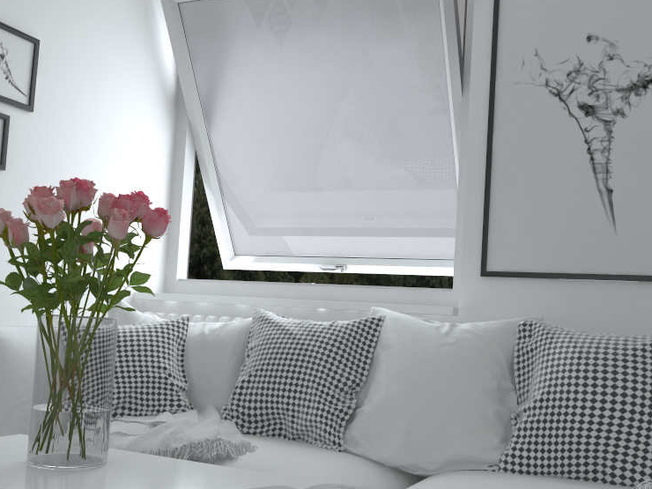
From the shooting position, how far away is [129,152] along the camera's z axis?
3.36 m

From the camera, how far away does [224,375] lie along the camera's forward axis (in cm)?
272

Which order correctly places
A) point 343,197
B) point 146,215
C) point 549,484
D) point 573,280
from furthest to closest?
1. point 343,197
2. point 573,280
3. point 549,484
4. point 146,215

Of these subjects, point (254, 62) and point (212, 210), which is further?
point (212, 210)

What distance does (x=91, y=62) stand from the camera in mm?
3147

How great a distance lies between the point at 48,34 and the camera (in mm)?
2938

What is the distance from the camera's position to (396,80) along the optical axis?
3201 mm

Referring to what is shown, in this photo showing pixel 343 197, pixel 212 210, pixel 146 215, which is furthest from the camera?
pixel 212 210

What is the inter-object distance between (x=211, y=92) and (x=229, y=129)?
0.58ft

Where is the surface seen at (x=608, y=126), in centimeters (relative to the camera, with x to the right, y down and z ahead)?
(97, -40, 270)

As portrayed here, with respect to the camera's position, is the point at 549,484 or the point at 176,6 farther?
the point at 176,6

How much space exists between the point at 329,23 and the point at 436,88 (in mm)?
515

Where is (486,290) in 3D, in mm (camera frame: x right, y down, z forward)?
(580, 166, 2819)

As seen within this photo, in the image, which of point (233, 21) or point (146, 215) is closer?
point (146, 215)

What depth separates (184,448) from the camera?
6.91 feet

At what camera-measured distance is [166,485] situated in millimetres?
1467

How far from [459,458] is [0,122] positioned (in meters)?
1.90

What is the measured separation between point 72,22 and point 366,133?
125 cm

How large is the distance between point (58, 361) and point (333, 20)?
2085mm

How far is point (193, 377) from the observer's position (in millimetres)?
2724

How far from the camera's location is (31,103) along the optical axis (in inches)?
112

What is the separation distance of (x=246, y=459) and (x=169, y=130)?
194cm

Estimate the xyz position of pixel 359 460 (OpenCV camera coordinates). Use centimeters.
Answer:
(10, 63, 226)
